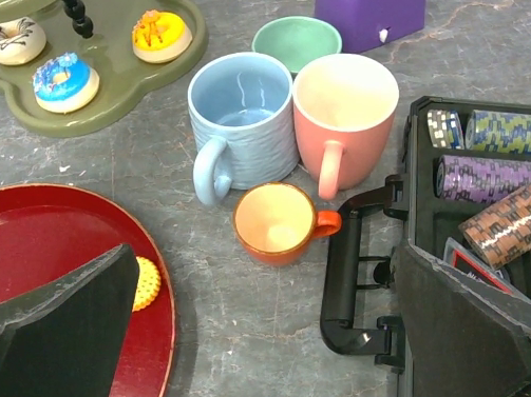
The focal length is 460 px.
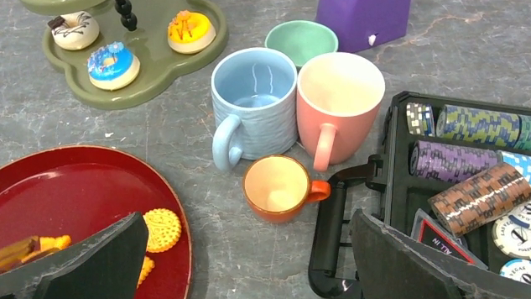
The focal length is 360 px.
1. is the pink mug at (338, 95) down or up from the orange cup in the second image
up
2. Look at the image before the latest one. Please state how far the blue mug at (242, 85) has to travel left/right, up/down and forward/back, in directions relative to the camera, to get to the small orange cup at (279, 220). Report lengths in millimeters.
33 to the right, 124 down, 68 back
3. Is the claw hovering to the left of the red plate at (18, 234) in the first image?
No.
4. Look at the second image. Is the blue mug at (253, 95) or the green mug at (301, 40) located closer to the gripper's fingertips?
blue mug
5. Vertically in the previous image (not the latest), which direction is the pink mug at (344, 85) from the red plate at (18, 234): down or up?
up
